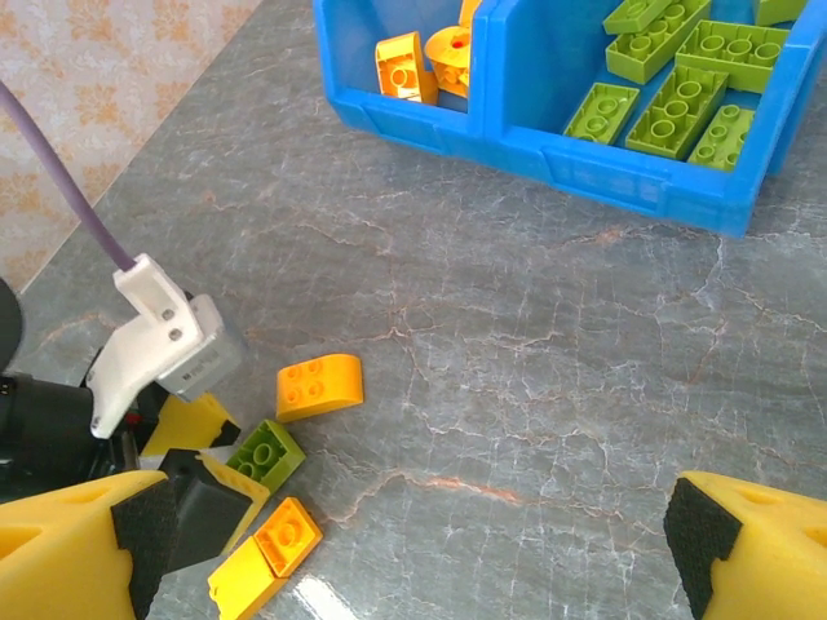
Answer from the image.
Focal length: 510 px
Q1. How far to the side of the end effector does the lime green lego at pixel (685, 103) lie? Answer in inches.
A1. Right by 6.4 inches.

Q2. How far to the side of the end effector does the green brick at pixel (268, 457) lie? Answer in inches.
A2. Left by 3.9 inches.

Q3. How far to the side of the end effector does the blue plastic twin-bin tray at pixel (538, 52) lie? Answer in inches.
A3. Right by 2.7 inches.

Q4. Looking down the gripper's axis, how far ahead of the tips is the green brick at pixel (268, 457)? Answer in inches.
A4. 7.2 inches.

Q5. To line the tool tip up with the blue plastic twin-bin tray, do you move up or down in the image?
A5. Up.

